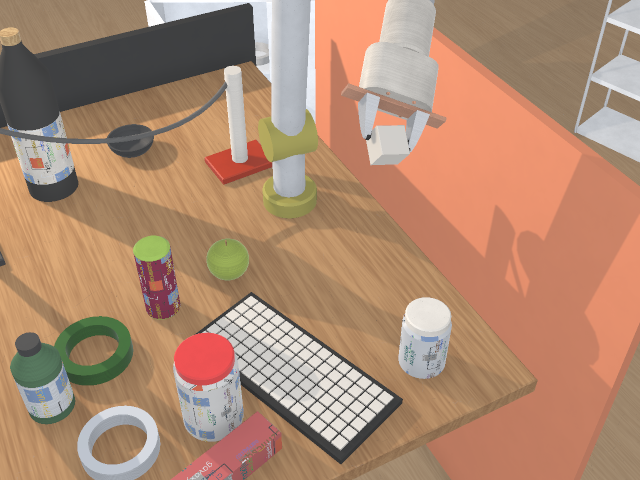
Between the bowl at pixel (x=130, y=146) and the bottle at pixel (x=41, y=380), what's the distance, in feet? Number only.
Answer: 2.1
how far is it pixel (x=86, y=58) to the can at pixel (x=157, y=277)
[feet] Number only.
Answer: 2.1
Between the bottle at pixel (x=41, y=380) and the bowl at pixel (x=130, y=146), which is at greater depth?
Answer: bowl
Distance of pixel (x=630, y=150) from the lens, in feet? Number only.
Answer: 9.6
